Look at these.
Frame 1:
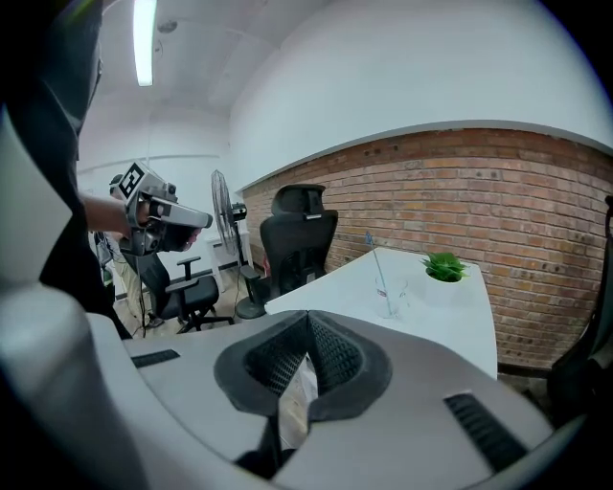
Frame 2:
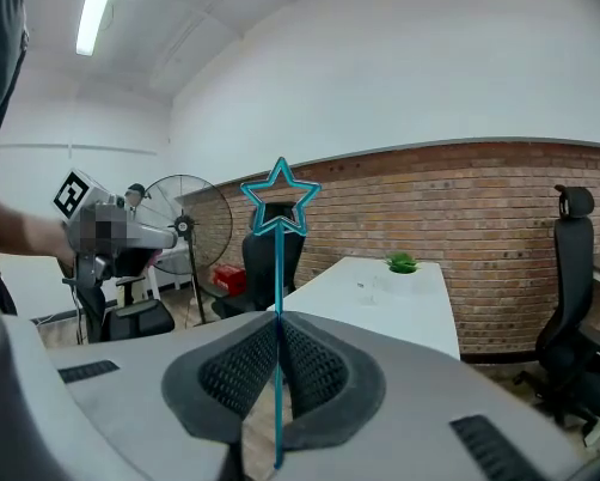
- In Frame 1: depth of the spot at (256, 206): 2188 mm
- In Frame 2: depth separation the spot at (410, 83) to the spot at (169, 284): 1656 mm
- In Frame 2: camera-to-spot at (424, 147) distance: 922 mm
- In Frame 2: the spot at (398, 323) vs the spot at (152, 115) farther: the spot at (152, 115)
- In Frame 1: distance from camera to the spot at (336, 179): 1062 mm
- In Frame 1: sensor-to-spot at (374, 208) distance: 895 mm
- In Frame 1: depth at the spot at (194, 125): 1845 mm
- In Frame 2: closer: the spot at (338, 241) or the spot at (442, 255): the spot at (442, 255)
